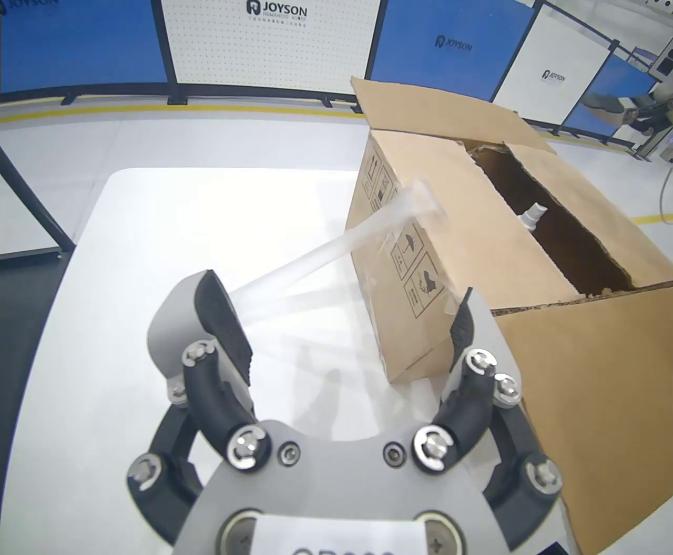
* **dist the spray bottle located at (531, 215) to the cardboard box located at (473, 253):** 162 millimeters
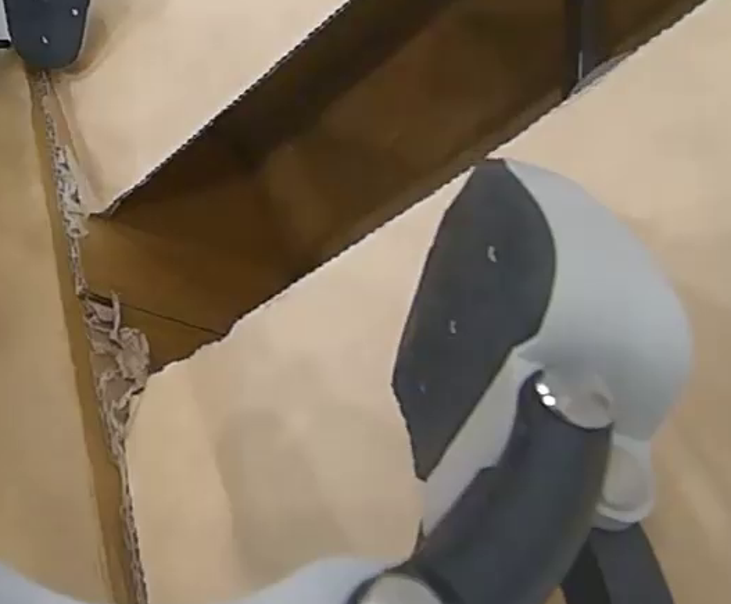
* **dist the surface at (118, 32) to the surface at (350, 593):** 220 millimeters
